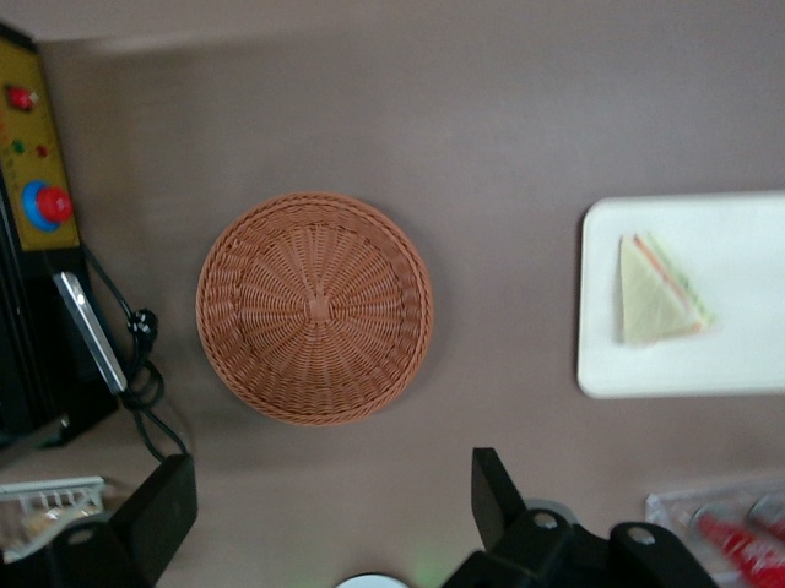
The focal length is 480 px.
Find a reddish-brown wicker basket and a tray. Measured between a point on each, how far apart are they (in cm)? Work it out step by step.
Reddish-brown wicker basket: at (314, 299), depth ≈ 62.6 cm
Tray: at (724, 238), depth ≈ 62.4 cm
Offset in the image plane ≈ 54.6 cm
Depth offset = 62.6 - 62.4 = 0.2 cm
Total distance = √(offset in the image plane² + depth offset²) = √(54.6² + 0.2²) = 54.6 cm
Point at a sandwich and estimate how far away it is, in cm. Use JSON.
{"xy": [660, 305], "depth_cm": 63.9}
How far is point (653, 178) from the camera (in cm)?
61.3
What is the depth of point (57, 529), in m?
0.60
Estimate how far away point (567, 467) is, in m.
0.68
